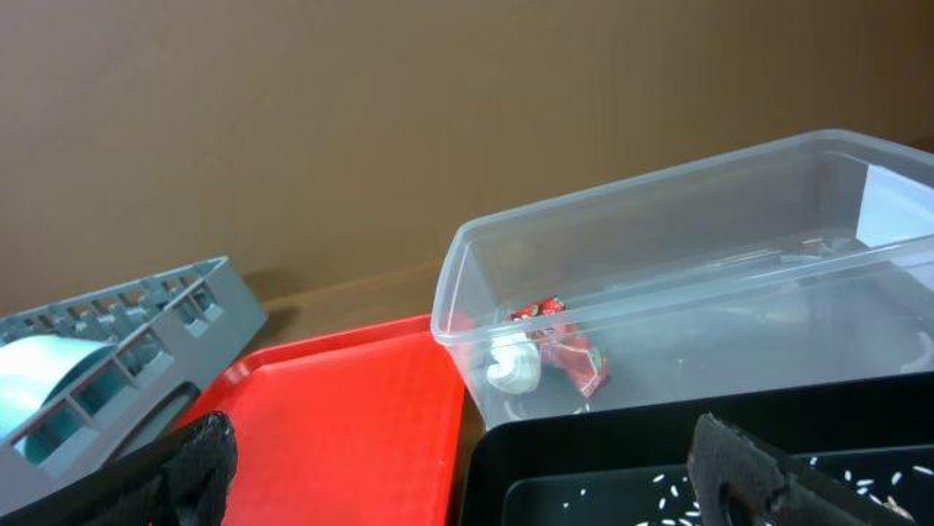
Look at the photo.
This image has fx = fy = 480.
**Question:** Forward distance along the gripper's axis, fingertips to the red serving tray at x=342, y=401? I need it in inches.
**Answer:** The red serving tray at x=342, y=401 is 10.5 inches ahead.

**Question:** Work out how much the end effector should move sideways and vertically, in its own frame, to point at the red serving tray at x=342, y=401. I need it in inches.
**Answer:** It's 4.4 inches left and 8.8 inches down.

